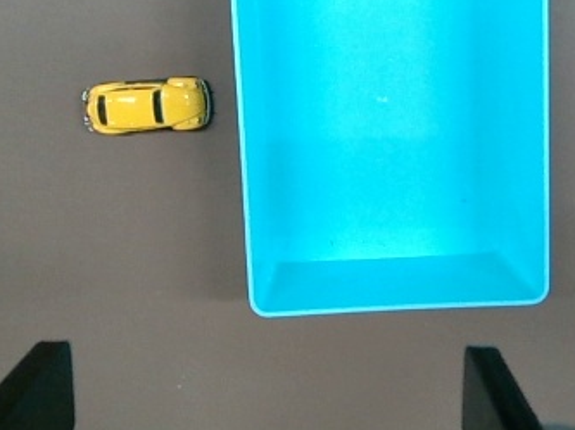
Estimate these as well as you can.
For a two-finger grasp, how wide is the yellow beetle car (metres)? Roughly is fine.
0.04 m

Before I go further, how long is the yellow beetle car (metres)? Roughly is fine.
0.11 m

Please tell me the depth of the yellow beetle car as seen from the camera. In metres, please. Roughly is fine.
0.58 m

